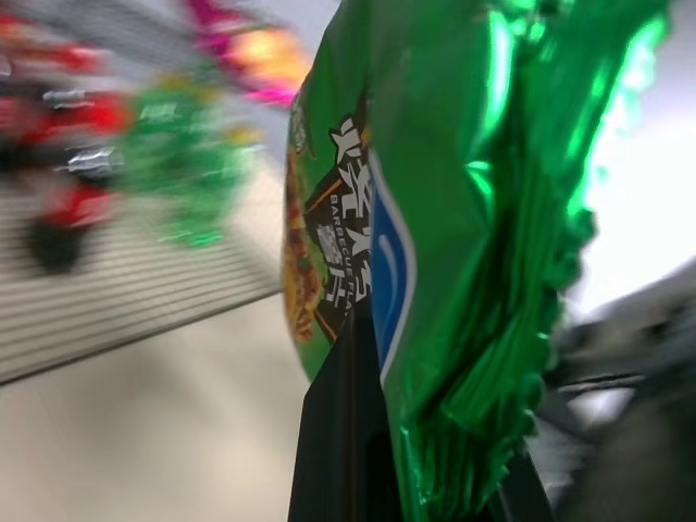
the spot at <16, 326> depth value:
31.3 centimeters
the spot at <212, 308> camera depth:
46.1 centimeters
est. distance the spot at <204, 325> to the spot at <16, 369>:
16.5 centimeters
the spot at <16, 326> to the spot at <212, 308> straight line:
17.9 centimeters
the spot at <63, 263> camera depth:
35.2 centimeters
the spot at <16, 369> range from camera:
28.9 centimeters
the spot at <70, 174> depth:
31.2 centimeters
